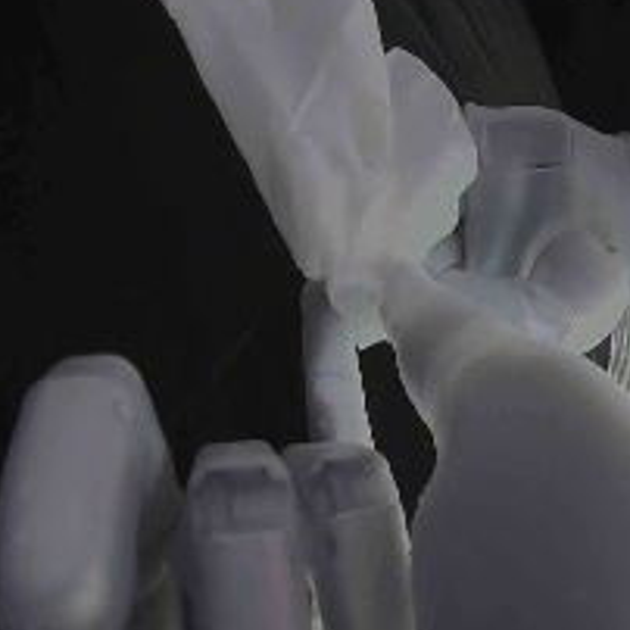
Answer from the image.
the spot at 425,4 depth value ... 119.8 centimetres.
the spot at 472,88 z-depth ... 128.4 centimetres.
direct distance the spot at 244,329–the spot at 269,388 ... 7.8 centimetres.
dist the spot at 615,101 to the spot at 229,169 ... 239.1 centimetres.
